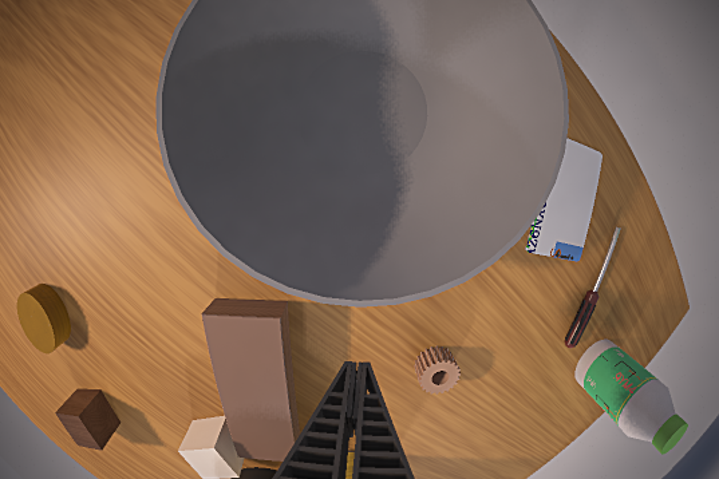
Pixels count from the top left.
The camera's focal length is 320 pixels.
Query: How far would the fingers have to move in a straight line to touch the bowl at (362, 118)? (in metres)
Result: 0.135 metres
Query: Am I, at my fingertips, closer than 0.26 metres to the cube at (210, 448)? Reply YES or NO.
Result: YES
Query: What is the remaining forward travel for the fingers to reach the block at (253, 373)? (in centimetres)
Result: 3.7 centimetres
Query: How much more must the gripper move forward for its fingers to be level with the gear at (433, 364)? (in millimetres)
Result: 57 millimetres
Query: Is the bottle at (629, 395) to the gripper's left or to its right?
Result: Right
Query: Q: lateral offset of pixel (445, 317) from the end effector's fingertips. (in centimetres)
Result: Right: 5.2 centimetres
